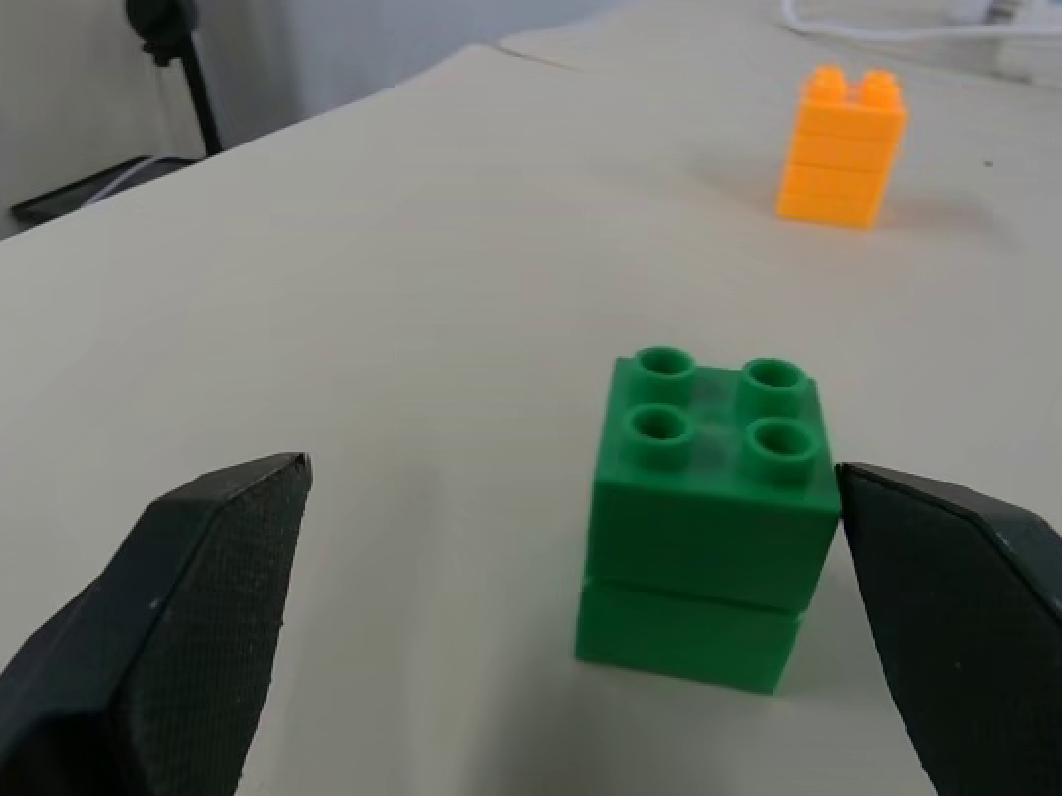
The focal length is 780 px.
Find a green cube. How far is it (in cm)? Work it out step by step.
Location: (710, 521)
Edges: (599, 456), (838, 495)
Span in pixels = √((838 - 599)² + (495 - 456)²) = 242 px
True span ≈ 3.0 cm
Depth = focal length × true span / span in pixels = 780 × 3.0 / 242 = 9.7 cm
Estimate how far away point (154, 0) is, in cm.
64.2
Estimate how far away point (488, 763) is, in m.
0.104
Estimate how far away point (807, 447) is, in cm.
9.8
